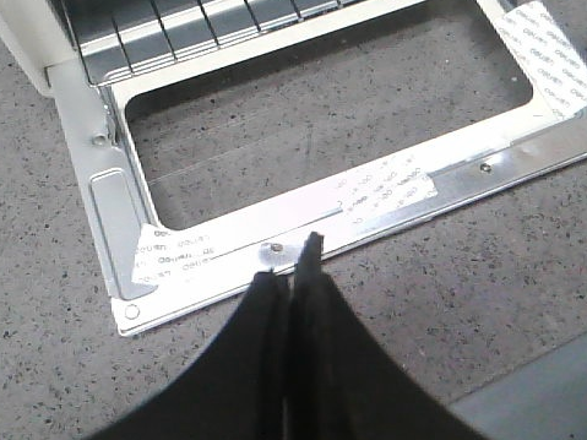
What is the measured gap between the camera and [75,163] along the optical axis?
0.320 meters

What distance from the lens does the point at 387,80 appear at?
382 millimetres

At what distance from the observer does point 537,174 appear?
31.9 cm

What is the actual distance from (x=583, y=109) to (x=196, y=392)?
1.023ft

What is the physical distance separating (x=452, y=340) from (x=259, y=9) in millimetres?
217

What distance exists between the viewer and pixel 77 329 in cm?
32.5

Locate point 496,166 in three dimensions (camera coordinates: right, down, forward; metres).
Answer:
(0.108, -0.029, 0.317)

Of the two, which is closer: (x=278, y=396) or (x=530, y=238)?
(x=278, y=396)

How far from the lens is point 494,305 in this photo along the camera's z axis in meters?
0.323

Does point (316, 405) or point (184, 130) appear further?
point (184, 130)

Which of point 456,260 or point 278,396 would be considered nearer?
point 278,396

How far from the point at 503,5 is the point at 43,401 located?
0.336 metres

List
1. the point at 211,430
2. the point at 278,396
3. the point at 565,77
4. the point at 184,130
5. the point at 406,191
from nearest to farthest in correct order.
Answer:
the point at 211,430, the point at 278,396, the point at 406,191, the point at 565,77, the point at 184,130

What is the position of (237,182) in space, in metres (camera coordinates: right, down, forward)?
(-0.034, -0.023, 0.357)

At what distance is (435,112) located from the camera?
0.371 metres

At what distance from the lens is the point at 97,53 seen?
0.343 metres

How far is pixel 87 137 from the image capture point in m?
0.325

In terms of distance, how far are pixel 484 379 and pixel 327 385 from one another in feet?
0.826

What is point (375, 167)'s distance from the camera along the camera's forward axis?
32.0 centimetres

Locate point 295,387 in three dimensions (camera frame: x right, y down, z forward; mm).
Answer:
(0, 28, 104)

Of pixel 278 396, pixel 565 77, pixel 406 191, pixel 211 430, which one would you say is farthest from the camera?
pixel 565 77

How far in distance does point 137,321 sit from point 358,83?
200 millimetres

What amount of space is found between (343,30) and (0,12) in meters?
0.209
